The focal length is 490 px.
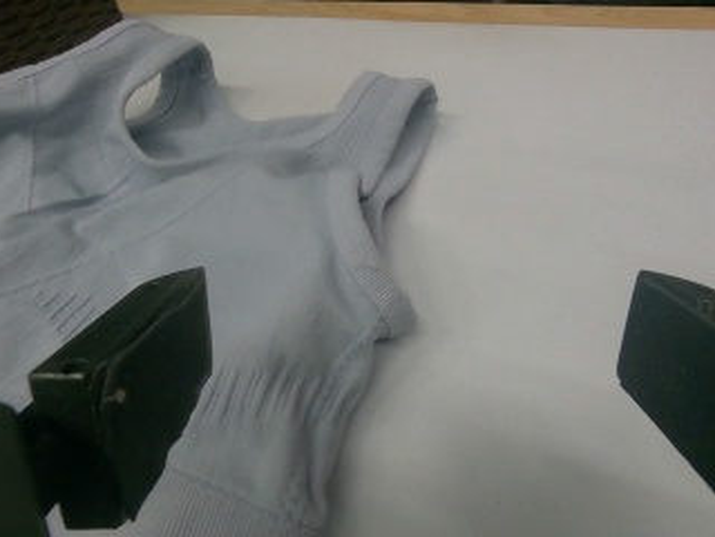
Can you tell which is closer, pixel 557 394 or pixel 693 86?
pixel 557 394

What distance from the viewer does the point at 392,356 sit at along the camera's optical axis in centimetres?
19.6

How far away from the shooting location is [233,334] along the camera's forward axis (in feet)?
0.636

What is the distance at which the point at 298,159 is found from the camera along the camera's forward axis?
0.265 metres

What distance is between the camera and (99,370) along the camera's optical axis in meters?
0.061

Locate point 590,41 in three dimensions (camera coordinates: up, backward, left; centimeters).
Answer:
(16.8, -35.4, -17.3)

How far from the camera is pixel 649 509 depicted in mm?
147

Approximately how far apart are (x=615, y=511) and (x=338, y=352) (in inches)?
4.14

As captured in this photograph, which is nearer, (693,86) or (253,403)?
(253,403)

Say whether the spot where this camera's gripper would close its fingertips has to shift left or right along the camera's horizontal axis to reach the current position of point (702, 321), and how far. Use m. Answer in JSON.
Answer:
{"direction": "right", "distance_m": 0.041}

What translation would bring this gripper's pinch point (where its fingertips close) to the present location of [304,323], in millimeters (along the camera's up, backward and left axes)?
(-15, -78, 31)

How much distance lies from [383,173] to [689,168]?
0.518 feet

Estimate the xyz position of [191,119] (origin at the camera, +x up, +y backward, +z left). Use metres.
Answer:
(0.095, -0.310, 0.106)

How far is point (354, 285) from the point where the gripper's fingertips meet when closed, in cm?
8.9

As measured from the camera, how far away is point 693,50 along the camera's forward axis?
324mm

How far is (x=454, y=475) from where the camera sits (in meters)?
0.162

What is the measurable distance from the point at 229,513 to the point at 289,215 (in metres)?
0.127

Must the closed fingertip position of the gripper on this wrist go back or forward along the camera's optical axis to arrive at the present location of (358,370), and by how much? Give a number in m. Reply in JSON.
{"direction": "forward", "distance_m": 0.071}

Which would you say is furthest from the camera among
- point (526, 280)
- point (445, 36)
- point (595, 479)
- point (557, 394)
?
point (445, 36)

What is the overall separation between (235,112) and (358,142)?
9.6 centimetres

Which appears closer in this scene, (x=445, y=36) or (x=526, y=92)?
(x=526, y=92)

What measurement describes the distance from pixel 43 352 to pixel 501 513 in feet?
0.630

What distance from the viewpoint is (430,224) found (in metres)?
0.245

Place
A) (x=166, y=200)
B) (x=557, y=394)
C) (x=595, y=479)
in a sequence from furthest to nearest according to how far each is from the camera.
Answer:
(x=166, y=200) → (x=557, y=394) → (x=595, y=479)

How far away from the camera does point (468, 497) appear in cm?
15.7

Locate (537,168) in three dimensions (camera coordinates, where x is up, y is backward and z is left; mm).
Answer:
(54, -263, -98)

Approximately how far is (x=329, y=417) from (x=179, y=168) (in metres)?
0.171
